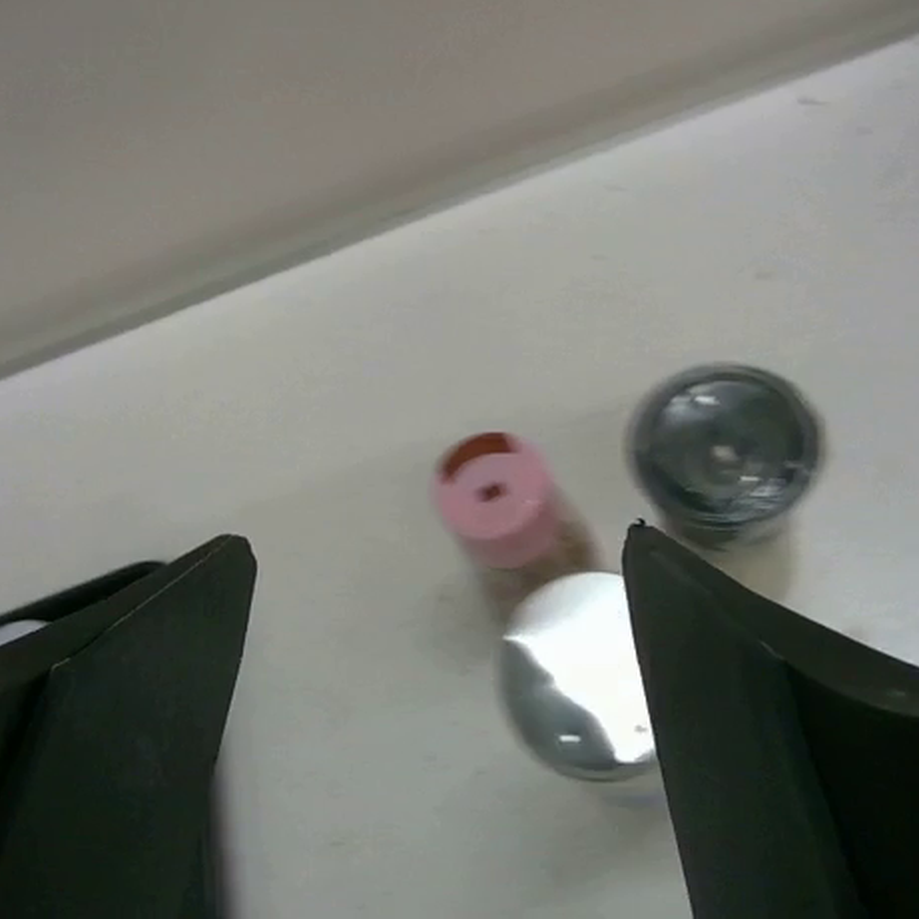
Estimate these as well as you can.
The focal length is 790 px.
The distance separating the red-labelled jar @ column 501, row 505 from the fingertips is 15.3 cm.
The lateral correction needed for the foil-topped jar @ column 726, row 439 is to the right.
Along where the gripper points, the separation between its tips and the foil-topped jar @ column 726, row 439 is 8.7 cm.
